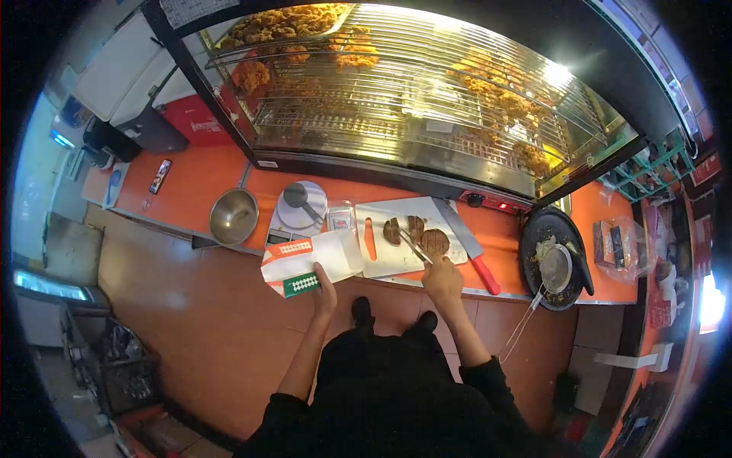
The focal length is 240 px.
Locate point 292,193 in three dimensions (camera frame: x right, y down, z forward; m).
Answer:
(-0.211, -0.119, 0.606)

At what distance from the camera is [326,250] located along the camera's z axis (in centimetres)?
52.8

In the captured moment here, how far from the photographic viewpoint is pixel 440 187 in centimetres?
65.8

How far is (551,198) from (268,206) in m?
0.852

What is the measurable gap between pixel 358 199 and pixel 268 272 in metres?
0.349

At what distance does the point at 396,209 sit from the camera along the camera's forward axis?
25.57 inches

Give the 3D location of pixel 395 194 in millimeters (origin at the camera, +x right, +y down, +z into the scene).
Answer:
(72, -122, 668)

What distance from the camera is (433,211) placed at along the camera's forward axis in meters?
0.653

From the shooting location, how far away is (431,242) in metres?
0.625

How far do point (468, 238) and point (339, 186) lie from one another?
41.2 centimetres

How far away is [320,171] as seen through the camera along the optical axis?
73.8cm

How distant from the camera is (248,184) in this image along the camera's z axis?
689mm

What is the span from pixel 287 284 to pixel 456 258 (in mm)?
448

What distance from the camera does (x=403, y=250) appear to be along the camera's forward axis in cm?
62.7

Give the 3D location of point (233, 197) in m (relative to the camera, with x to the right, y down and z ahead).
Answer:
(-0.415, -0.119, 0.618)

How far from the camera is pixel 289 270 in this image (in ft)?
1.413

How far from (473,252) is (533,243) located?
219 mm

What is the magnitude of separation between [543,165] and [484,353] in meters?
0.468
